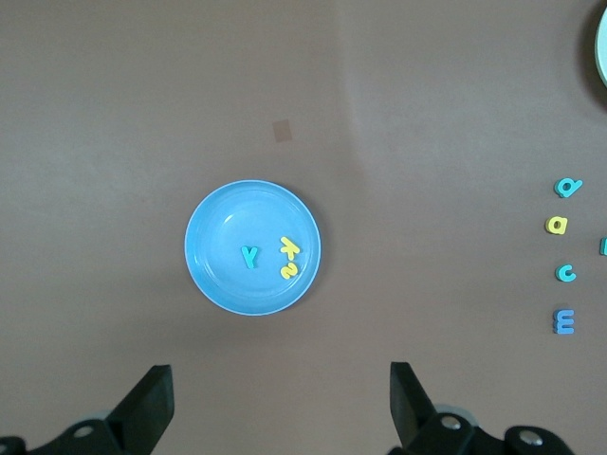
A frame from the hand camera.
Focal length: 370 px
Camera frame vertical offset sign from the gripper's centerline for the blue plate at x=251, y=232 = up
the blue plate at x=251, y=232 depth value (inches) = 21.5
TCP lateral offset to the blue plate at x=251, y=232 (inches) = left: 2.8
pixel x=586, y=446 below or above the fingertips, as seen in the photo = below
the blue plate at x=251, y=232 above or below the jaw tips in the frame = above
